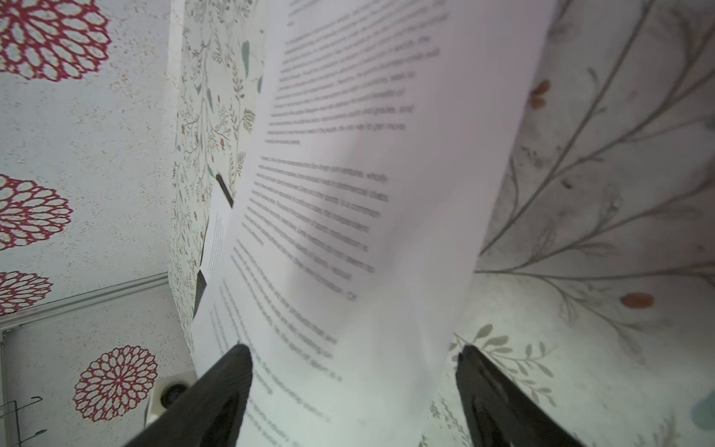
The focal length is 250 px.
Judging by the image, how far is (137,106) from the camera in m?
0.452

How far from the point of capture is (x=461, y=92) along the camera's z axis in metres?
0.116

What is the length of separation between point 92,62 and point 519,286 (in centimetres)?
59.6

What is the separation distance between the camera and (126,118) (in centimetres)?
45.8

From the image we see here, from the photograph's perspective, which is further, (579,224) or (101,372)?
(101,372)

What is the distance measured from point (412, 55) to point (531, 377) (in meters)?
0.155

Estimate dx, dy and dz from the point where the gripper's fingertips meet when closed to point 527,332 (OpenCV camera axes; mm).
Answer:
(78, -2, 18)

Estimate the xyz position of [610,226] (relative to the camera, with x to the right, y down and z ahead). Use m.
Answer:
(0.091, 0.003, 0.089)

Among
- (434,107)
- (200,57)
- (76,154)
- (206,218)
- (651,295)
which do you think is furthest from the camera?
(76,154)

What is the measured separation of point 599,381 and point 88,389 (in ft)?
3.415

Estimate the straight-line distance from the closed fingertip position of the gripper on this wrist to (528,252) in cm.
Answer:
8.5

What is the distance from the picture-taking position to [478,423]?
8.1cm

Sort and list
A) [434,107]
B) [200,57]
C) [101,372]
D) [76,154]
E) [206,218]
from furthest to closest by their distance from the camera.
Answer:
[101,372]
[76,154]
[206,218]
[200,57]
[434,107]

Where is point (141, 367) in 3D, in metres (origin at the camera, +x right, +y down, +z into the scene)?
(-0.629, 0.410, 0.732)

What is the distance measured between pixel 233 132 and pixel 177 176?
31.7 cm

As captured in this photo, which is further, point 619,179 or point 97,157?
point 97,157

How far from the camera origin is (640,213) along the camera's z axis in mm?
83

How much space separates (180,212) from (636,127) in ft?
2.218

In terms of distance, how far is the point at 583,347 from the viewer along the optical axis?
0.324 feet

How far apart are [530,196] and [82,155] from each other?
693 mm

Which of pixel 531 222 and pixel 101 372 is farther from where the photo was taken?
pixel 101 372

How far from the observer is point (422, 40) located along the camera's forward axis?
124 mm

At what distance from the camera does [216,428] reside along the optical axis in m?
0.077

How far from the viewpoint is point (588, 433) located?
0.334 feet

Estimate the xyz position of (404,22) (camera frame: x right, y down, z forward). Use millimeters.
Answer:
(25, -94, 128)

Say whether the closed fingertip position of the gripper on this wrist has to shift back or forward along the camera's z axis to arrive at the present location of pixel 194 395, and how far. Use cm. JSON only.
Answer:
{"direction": "back", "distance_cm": 2.6}

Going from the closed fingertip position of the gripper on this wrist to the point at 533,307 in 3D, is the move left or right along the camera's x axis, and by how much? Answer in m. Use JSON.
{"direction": "right", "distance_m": 0.078}
